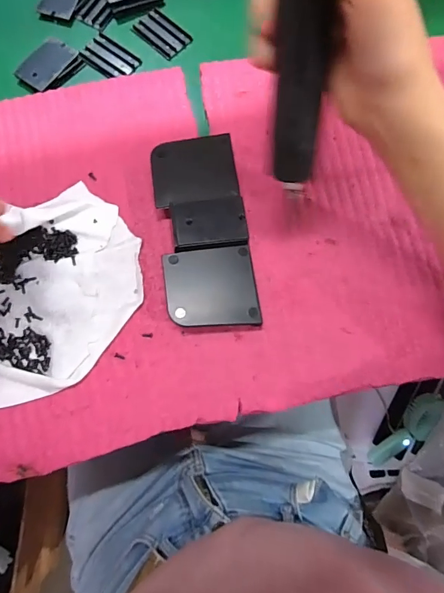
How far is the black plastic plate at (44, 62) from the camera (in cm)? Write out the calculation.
Opposite edges: (27, 88), (71, 47)
Physical size ≈ 5.8 cm
Apparent size = √((71 - 27)² + (88 - 47)²) = 60 px
Focal length ≈ 410 px
Distance = focal length × physical size / apparent size = 410 × 5.8 / 60 = 39.6 cm
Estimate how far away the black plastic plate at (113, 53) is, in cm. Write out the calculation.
Opposite edges: (87, 43), (132, 74)
Physical size ≈ 5.3 cm
Apparent size = √((132 - 87)² + (74 - 43)²) = 55 px
Distance = focal length × physical size / apparent size = 410 × 5.3 / 55 = 39.5 cm
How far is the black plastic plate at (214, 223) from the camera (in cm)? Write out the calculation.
Opposite edges: (172, 229), (246, 218)
Physical size ≈ 5.9 cm
Apparent size = √((246 - 172)² + (229 - 218)²) = 75 px
Distance = focal length × physical size / apparent size = 410 × 5.9 / 75 = 32.3 cm
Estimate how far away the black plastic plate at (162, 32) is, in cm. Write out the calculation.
Opposite edges: (142, 16), (183, 50)
Physical size ≈ 5.4 cm
Apparent size = √((183 - 142)² + (50 - 16)²) = 53 px
Distance = focal length × physical size / apparent size = 410 × 5.4 / 53 = 41.8 cm
